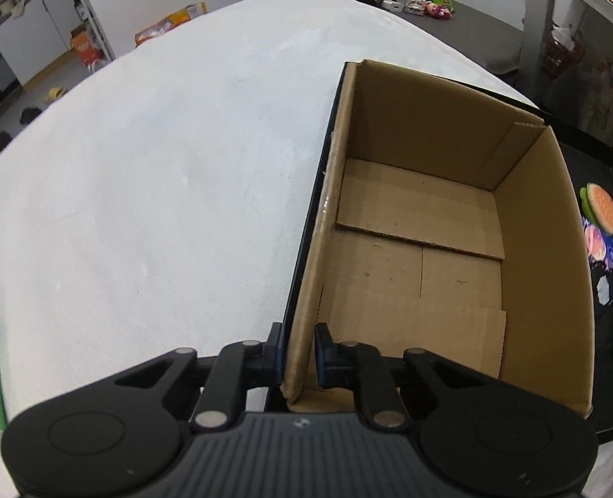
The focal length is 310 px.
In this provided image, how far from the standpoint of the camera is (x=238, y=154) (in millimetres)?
274

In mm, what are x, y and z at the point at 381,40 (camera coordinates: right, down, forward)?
(112, -311, 365)

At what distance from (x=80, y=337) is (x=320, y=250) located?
0.225 meters

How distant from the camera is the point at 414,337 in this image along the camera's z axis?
188 millimetres

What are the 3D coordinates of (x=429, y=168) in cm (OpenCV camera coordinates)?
(10.3, -6.8, 23.5)

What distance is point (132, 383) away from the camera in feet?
0.236

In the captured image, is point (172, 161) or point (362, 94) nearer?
point (362, 94)

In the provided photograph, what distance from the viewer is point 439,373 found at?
0.082 metres

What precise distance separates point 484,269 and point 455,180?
3.23 inches

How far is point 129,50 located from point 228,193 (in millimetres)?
1381

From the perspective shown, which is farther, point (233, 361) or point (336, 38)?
point (336, 38)

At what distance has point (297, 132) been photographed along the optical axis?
282 millimetres

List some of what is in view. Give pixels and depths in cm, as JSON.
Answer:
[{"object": "box", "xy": [427, 246], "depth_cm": 21.7}]

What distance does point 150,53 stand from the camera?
405 millimetres

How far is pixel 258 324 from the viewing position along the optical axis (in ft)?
0.668

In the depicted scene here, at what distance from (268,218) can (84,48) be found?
2.060 meters

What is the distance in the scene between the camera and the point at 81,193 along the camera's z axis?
0.270 metres

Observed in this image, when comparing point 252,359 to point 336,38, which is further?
point 336,38
